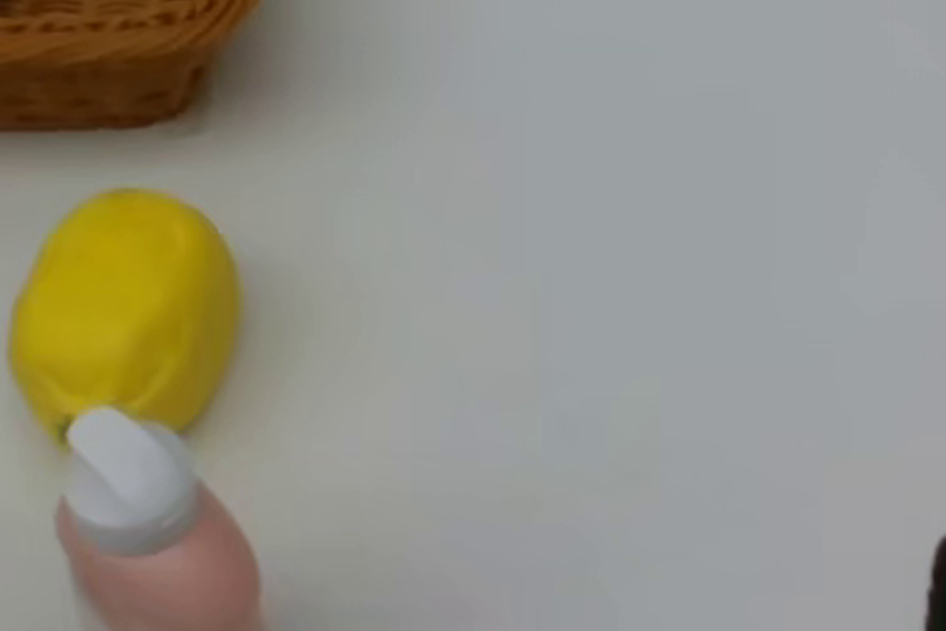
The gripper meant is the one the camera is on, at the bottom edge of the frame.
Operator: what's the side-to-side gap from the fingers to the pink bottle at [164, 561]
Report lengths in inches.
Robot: 1.4 inches to the left.
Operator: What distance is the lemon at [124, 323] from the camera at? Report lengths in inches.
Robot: The lemon at [124, 323] sits about 17.1 inches away.
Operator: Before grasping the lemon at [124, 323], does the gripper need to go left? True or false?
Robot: True
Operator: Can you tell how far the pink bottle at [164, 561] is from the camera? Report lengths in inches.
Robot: I'd say 13.0 inches.
